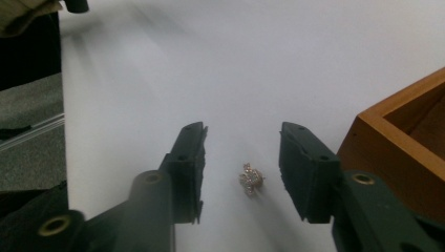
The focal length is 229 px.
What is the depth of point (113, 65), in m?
0.238
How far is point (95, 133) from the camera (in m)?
0.177
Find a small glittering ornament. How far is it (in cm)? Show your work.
Pixel: (250, 178)
Endpoints: (242, 185), (258, 170)
Span in the image = sqrt((258 - 242)^2 + (185 - 170)^2) = 22 px
True span: about 1.3 cm
Distance from the camera = focal length * true span / span in the image = 229 * 1.3 / 22 = 13.5 cm
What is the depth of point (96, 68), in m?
0.238
